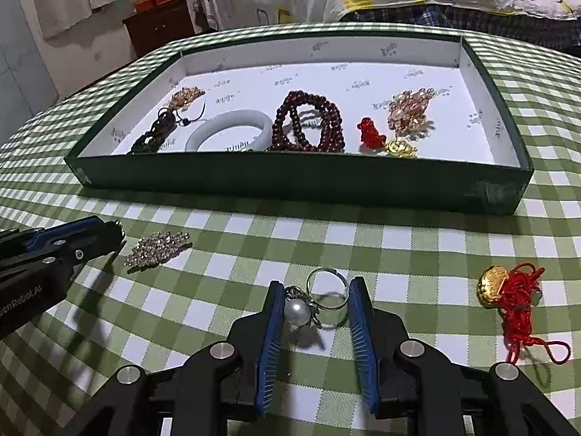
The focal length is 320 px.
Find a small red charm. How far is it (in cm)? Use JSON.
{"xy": [371, 138], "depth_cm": 19.6}
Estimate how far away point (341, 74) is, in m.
0.286
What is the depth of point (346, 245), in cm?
15.7
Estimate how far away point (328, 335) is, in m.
0.127
